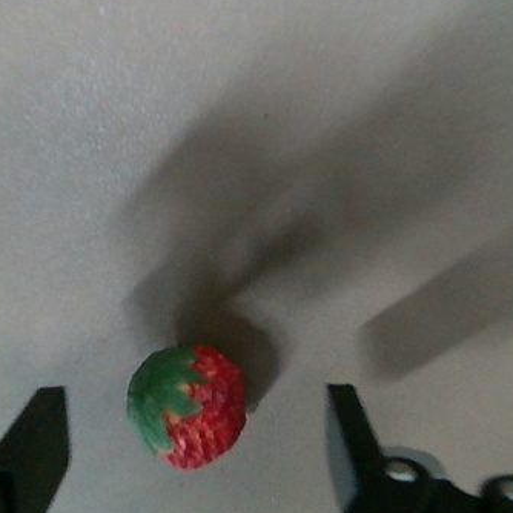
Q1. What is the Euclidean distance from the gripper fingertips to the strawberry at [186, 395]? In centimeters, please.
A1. 1.5 cm

